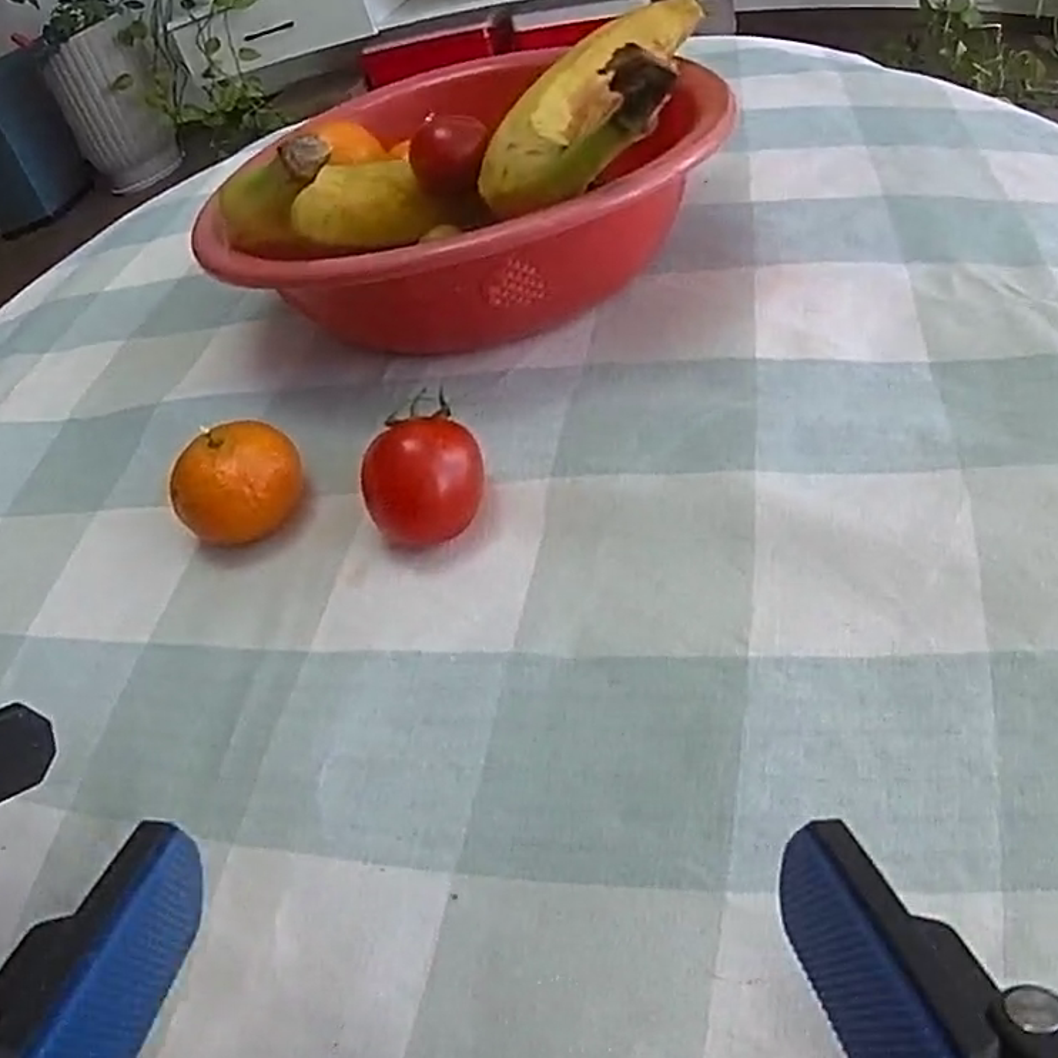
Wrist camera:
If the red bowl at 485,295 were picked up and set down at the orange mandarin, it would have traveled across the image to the left.
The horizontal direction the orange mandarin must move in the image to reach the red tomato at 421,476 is right.
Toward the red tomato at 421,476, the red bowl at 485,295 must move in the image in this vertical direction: down.
